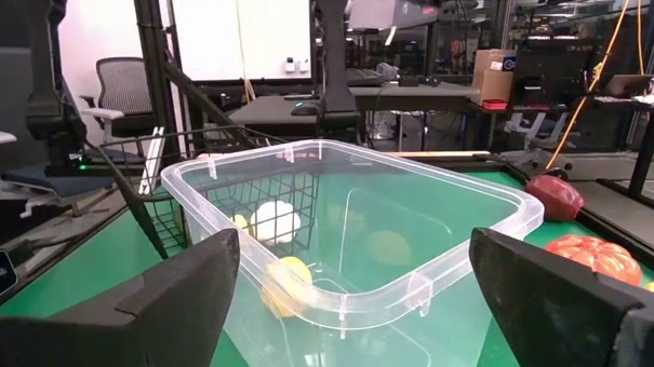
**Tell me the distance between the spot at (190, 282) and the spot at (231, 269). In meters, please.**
It comes to 0.024 m.

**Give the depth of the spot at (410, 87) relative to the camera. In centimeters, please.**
The camera is 118.3 cm from the spot at (410, 87).

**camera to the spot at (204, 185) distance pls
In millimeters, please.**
The depth is 307 mm.

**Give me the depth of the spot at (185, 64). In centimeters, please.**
I'd say 357.3 cm.

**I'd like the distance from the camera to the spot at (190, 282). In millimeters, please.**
Its depth is about 76 mm.

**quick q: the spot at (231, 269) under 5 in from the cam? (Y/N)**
Y

